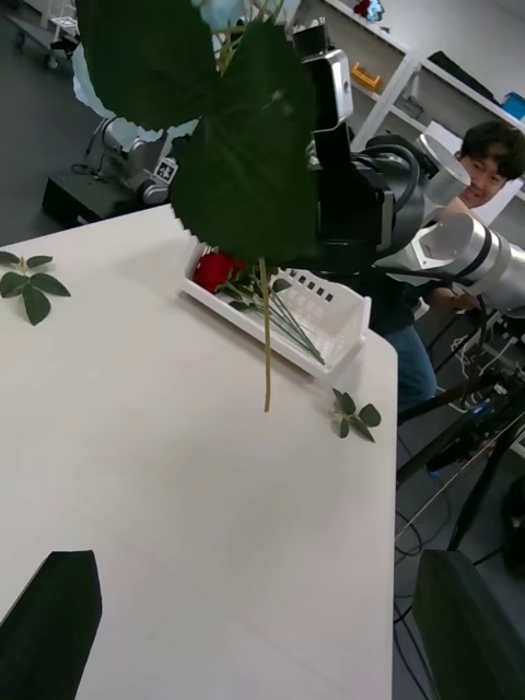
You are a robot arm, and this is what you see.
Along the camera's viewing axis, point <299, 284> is 99.5 centimeters out.
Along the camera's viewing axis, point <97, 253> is 78.2 centimeters out.
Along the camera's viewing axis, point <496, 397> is 125.7 centimeters out.
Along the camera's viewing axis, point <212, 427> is 59.6 centimeters out.
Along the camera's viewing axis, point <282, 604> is 45.0 centimeters out.
